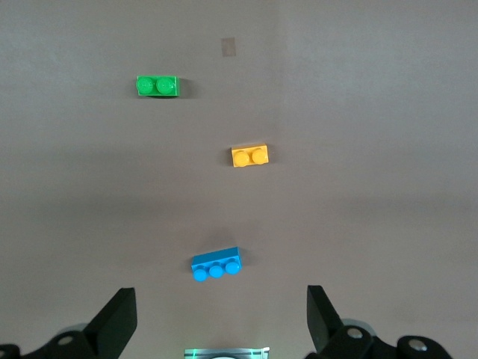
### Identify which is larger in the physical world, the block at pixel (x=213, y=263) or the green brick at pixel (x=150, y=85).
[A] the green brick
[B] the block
B

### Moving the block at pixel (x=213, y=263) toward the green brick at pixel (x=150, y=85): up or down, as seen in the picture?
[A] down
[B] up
B

